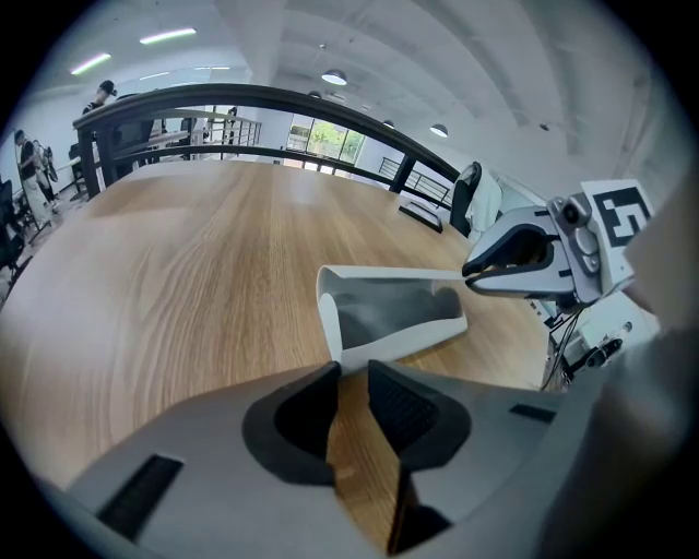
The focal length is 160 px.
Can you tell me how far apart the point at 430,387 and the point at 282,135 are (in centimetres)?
738.5

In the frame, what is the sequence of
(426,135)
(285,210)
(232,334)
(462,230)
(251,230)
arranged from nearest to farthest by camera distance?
(232,334) < (251,230) < (285,210) < (462,230) < (426,135)

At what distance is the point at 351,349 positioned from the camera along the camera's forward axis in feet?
0.369

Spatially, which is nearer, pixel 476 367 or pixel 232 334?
pixel 232 334

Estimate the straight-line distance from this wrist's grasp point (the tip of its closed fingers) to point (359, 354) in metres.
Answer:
0.004

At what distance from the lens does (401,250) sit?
0.914 feet

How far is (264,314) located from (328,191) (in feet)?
1.194

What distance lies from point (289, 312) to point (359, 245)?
153mm

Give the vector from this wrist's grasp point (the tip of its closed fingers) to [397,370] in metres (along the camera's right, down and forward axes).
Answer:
(0.019, -0.002, -0.025)

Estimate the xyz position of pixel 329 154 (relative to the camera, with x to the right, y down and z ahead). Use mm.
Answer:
(-732, -4607, 5170)

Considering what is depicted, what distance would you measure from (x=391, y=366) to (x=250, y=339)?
9.8 centimetres

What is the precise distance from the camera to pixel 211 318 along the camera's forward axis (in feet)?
0.337

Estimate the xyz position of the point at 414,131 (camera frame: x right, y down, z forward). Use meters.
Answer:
(2.267, -5.166, 4.353)

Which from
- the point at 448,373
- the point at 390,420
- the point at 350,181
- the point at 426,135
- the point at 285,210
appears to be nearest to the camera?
the point at 390,420

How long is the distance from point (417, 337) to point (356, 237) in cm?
17.9

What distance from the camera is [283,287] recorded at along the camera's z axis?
14.7cm

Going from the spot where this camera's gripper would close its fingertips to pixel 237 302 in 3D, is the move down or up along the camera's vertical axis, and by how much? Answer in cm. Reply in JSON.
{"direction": "up", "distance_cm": 3.4}

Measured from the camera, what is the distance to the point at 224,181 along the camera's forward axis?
0.269m

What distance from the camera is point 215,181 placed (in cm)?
26.1

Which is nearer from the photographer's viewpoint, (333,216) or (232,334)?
(232,334)

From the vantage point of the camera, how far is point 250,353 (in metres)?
0.098

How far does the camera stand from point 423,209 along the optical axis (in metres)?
0.604

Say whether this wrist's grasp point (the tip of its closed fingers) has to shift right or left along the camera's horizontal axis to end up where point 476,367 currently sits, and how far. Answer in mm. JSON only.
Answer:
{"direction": "right", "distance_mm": 137}

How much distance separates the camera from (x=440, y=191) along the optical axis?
4.646 m

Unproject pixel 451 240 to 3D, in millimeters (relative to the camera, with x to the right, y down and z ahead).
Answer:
(321, -123, 462)

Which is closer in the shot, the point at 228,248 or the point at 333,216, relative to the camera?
the point at 228,248

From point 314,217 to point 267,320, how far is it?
195 millimetres
